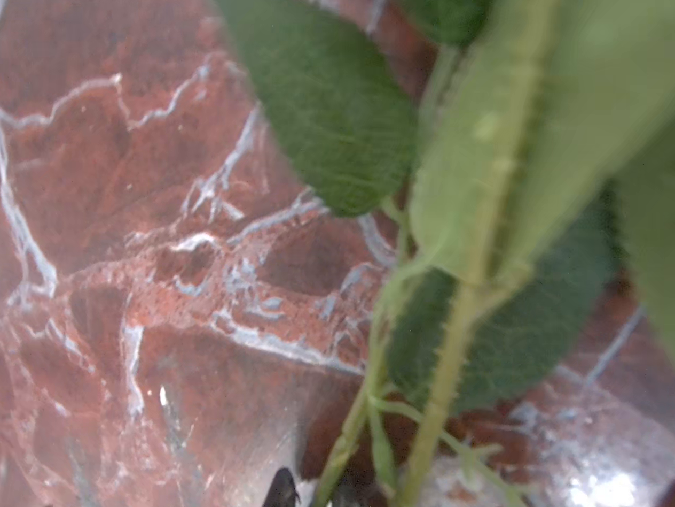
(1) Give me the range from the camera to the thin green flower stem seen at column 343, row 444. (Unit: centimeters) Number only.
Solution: 9.2
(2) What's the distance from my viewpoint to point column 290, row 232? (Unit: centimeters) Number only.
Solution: 9.4
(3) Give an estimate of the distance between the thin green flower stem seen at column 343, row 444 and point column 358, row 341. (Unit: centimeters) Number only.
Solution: 2.7
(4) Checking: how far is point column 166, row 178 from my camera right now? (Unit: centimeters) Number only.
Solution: 10.4
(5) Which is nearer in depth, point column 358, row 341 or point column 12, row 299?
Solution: point column 358, row 341
